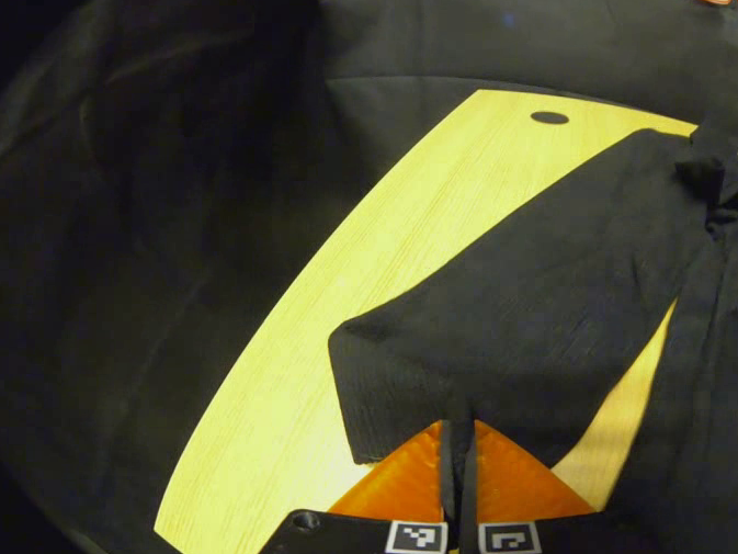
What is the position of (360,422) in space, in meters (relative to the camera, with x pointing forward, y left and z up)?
(0.155, 0.008, -0.079)

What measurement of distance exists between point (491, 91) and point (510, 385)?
54.7cm

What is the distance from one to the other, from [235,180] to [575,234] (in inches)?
21.88

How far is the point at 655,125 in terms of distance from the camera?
13.00 inches

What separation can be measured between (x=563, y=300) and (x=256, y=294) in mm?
584

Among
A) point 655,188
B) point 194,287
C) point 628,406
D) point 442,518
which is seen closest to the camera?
point 442,518

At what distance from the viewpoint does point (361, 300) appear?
0.226m

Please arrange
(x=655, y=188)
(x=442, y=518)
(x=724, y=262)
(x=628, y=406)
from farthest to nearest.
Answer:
(x=655, y=188) → (x=724, y=262) → (x=628, y=406) → (x=442, y=518)

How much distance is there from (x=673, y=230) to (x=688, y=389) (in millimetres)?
151

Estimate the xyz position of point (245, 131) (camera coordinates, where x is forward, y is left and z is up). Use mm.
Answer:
(558, 244, 292)

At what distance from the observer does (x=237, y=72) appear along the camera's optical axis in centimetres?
47.8

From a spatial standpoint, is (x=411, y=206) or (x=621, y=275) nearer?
(x=621, y=275)

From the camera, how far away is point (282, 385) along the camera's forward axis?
0.637 feet

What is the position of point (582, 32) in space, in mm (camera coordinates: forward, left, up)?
(420, -364, 563)

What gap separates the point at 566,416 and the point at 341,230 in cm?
22.1

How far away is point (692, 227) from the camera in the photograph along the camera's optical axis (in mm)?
181

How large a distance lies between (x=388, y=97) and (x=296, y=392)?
2.575ft

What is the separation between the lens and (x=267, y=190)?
0.659 metres

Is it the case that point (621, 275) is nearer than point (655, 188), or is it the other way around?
point (621, 275)

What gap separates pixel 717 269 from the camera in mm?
149

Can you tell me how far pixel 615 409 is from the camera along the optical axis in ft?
0.407

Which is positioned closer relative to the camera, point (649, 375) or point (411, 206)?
point (649, 375)

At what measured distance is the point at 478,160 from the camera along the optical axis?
1.048 feet
